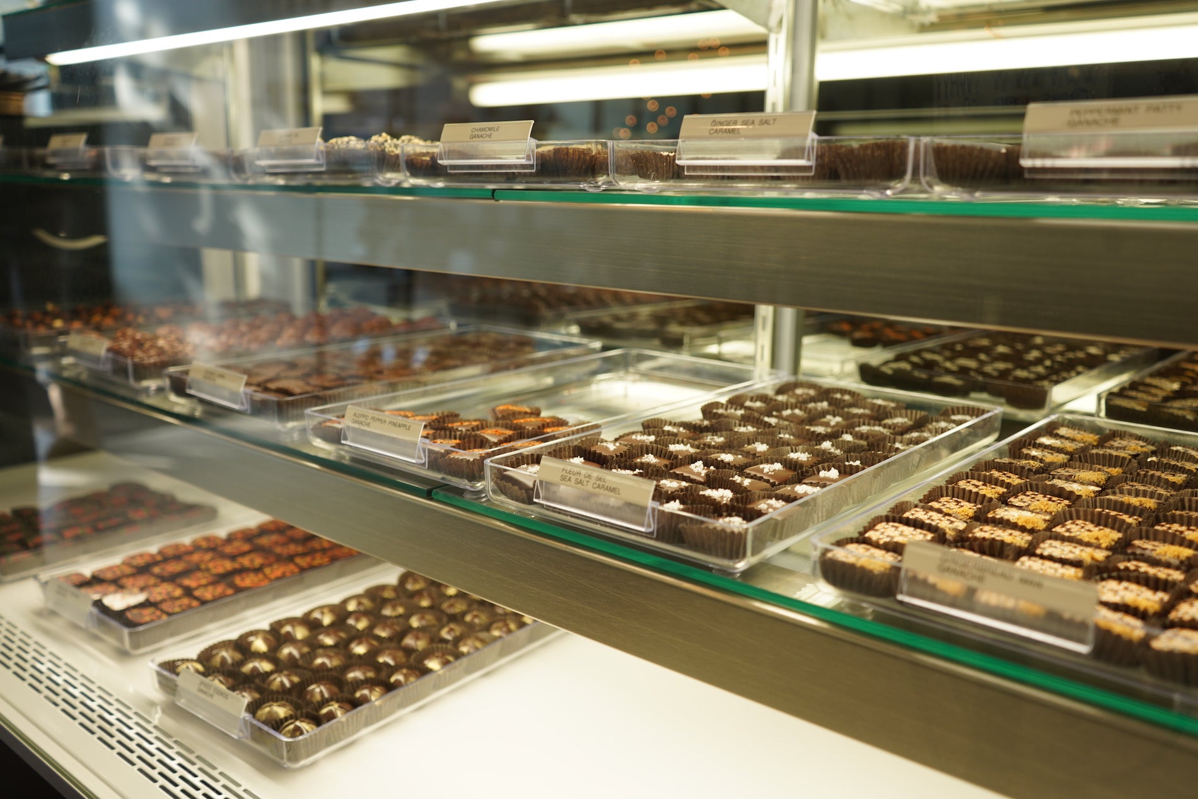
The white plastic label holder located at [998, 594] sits 0.54 meters from the camera.
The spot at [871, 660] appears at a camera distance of 0.56 meters.
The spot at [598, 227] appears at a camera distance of 0.65 meters.
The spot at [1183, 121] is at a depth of 0.51 meters.
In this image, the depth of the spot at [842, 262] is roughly 0.57 meters.
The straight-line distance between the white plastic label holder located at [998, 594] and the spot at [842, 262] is 0.16 meters.
